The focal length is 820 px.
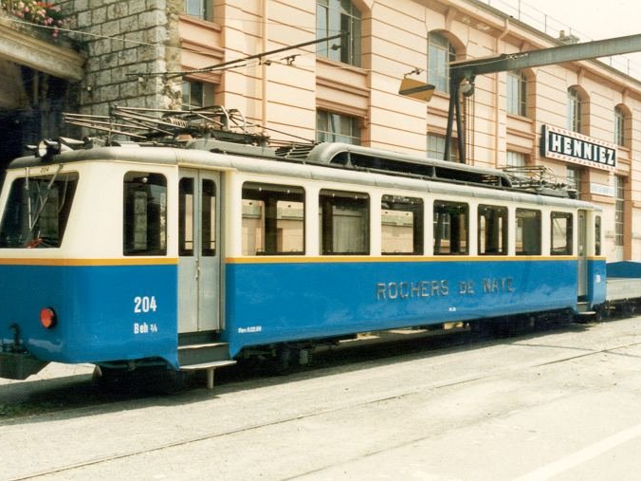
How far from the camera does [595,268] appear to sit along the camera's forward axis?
17377 millimetres

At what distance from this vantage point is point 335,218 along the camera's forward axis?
35.5ft

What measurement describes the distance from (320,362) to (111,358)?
4479mm

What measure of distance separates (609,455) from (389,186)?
593cm

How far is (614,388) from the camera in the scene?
379 inches

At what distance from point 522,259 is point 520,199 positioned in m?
1.09

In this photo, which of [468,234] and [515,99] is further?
[515,99]

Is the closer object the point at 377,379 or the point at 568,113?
the point at 377,379

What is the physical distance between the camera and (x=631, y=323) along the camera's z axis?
19.0m

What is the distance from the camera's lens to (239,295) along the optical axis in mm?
9494

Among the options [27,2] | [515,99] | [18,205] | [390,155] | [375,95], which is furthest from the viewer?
[515,99]

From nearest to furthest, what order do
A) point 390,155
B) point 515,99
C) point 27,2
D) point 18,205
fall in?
point 18,205, point 390,155, point 27,2, point 515,99

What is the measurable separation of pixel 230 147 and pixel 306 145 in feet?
6.99

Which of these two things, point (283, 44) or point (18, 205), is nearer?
point (18, 205)

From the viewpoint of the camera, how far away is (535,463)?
6.20m

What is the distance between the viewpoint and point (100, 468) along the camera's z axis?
6191 millimetres

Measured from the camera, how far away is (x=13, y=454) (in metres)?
6.63

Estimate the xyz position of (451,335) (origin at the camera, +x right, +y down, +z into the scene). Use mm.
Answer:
(2611, 1885, 16213)

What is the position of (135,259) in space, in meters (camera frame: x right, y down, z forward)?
(-1.95, 0.20, 8.59)

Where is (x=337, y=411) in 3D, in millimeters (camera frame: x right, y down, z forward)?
(171, 1756, 8390)

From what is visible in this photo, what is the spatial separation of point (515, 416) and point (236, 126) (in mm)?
5332

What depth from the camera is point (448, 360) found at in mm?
12402

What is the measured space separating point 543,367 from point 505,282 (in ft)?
10.1
